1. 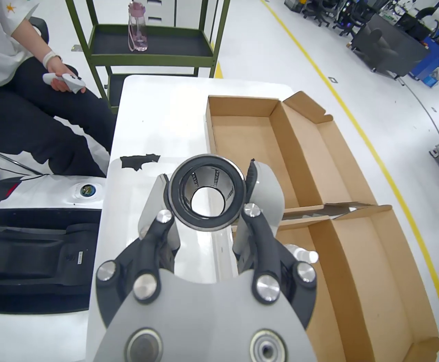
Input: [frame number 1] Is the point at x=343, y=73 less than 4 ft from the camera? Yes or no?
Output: no
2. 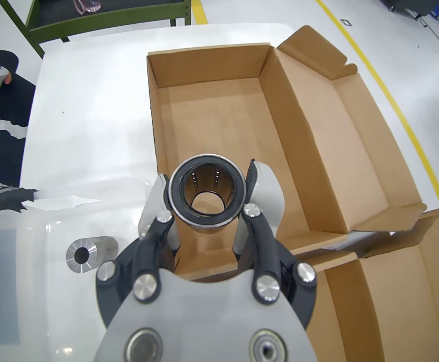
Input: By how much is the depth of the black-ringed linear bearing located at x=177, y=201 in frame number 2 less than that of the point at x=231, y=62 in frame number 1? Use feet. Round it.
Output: 5 ft
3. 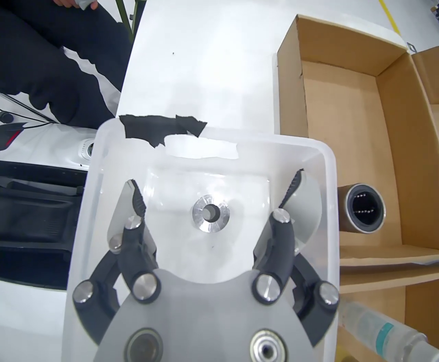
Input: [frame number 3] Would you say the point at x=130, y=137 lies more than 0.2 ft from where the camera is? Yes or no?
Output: yes
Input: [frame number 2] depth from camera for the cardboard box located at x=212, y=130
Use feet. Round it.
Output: 1 ft
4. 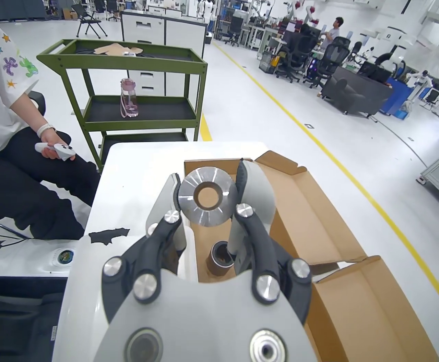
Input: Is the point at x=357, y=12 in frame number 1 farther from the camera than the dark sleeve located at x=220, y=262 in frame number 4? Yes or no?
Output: yes
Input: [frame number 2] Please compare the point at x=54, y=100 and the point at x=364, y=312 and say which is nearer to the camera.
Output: the point at x=364, y=312
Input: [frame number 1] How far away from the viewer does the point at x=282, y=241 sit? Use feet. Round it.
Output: 1 ft
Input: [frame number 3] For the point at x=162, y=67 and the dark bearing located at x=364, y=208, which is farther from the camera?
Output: the point at x=162, y=67
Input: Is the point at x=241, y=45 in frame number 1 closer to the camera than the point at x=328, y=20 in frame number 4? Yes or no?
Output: yes
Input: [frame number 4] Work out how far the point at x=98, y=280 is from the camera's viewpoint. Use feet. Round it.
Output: 1 ft
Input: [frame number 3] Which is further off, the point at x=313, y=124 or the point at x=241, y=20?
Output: the point at x=241, y=20
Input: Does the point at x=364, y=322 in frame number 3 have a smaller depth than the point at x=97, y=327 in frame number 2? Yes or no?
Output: yes
